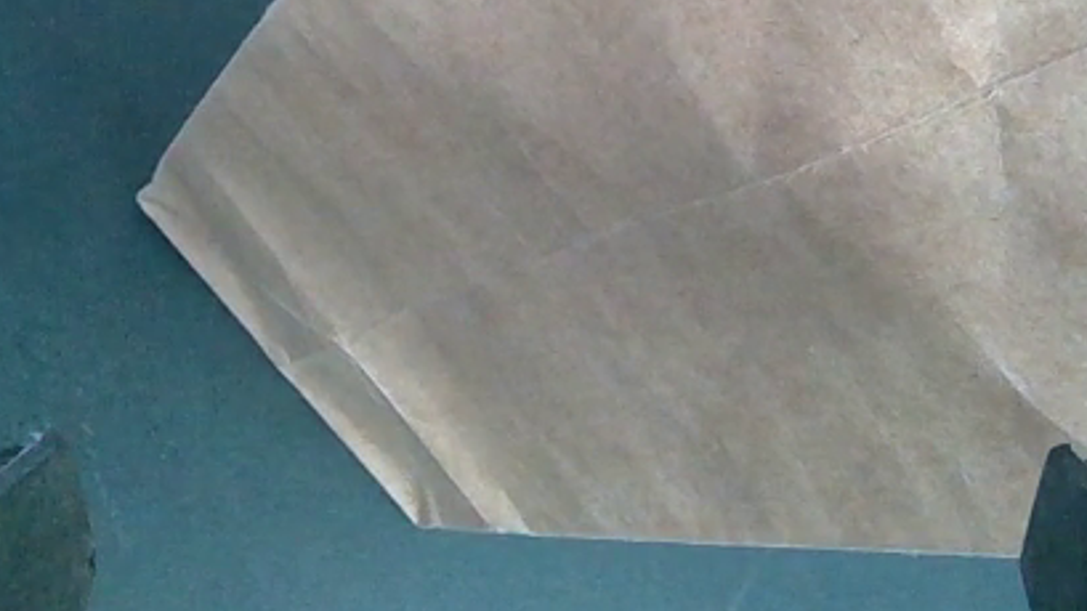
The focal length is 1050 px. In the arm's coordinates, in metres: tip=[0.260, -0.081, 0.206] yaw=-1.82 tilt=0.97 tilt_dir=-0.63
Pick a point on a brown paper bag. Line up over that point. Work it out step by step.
Brown paper bag: at (830, 83)
Spot straight below the gripper: (179, 573)
Offset right in the image ≈ 0.022 m
Offset up in the image ≈ 0.041 m
Image right, in the arm's axes = (cos(yaw), sin(yaw)) = (cos(-1.82), sin(-1.82)) = (-0.247, -0.969)
Image up, in the arm's axes = (-sin(yaw), cos(yaw)) = (0.969, -0.247)
Move = offset right · image right + offset up · image up = 0.022 · (-0.247, -0.969) + 0.041 · (0.969, -0.247) = (0.034, -0.031) m
Goal = tip + move = (0.260, -0.081) + (0.034, -0.031) = (0.294, -0.112) m
Length of the move = √(0.034² + (-0.031)²) = 0.046 m
Lined up before moving (within 0.02 m)? 0.046 ≥ 0.02, so no
